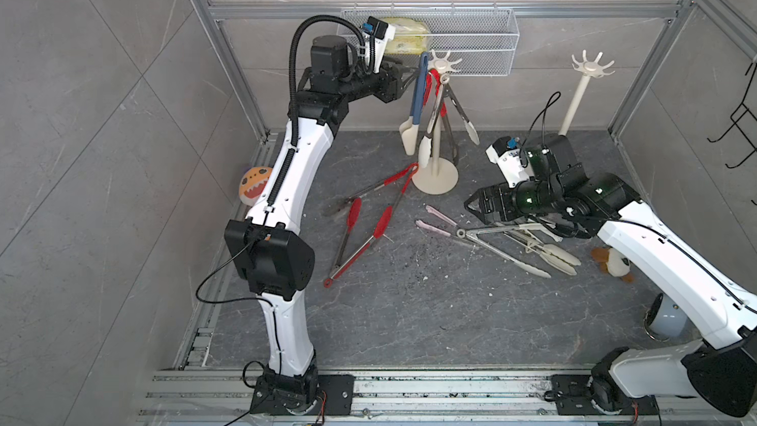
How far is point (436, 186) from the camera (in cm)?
109.2
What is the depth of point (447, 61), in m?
0.810
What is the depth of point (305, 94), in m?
0.607
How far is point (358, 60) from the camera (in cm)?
73.0
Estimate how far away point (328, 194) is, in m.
1.073
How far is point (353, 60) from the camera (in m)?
0.650
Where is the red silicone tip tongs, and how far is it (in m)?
(383, 222), 0.947 m
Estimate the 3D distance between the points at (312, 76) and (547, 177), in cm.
41.7
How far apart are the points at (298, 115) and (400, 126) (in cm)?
37.0
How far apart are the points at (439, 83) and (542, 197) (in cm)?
32.8
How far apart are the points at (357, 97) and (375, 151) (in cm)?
49.8
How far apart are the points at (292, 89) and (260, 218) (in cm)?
20.6
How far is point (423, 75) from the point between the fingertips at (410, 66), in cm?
3.7
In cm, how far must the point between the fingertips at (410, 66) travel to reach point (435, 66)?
5.8
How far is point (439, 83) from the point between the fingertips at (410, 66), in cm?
7.0
